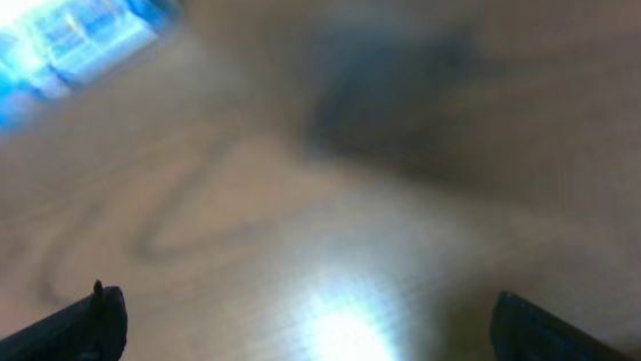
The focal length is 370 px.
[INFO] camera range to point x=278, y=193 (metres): 0.230
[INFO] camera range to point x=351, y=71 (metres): 0.220
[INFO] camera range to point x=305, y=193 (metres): 0.226
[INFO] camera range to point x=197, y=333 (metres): 0.242
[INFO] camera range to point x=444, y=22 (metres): 0.208
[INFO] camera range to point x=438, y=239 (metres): 0.205
